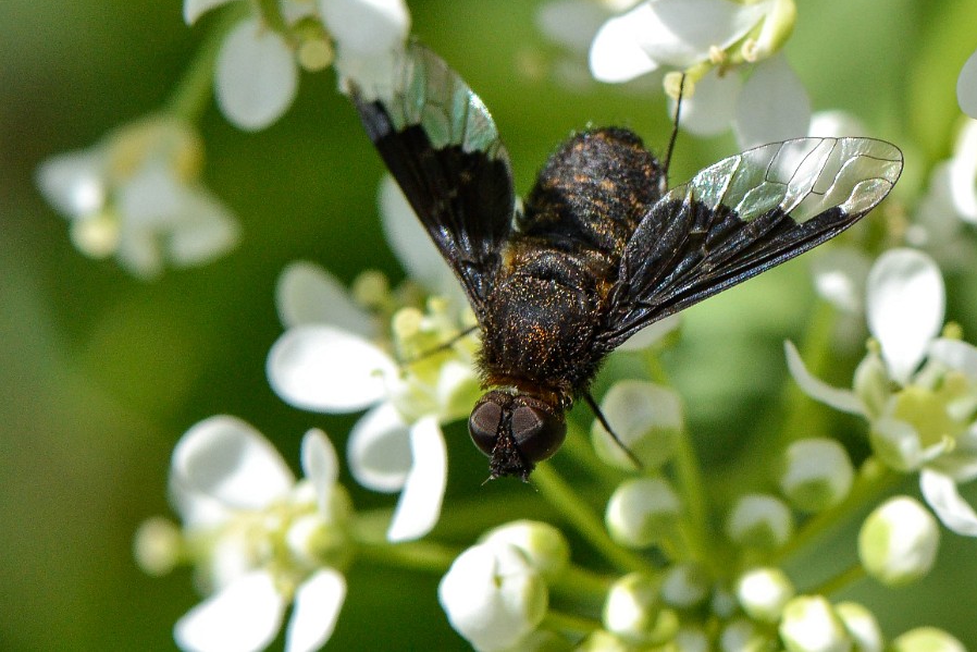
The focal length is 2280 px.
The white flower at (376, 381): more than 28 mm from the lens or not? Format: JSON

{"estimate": true}

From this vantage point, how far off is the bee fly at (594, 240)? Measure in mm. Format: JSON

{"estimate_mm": 64}

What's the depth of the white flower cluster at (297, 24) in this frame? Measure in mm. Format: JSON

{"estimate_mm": 67}

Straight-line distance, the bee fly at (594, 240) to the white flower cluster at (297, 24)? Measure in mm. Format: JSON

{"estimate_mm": 11}

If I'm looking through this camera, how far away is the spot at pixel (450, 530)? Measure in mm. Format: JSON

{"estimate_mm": 71}

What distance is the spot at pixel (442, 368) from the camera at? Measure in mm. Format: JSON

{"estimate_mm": 67}

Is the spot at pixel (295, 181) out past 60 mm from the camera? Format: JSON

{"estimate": true}

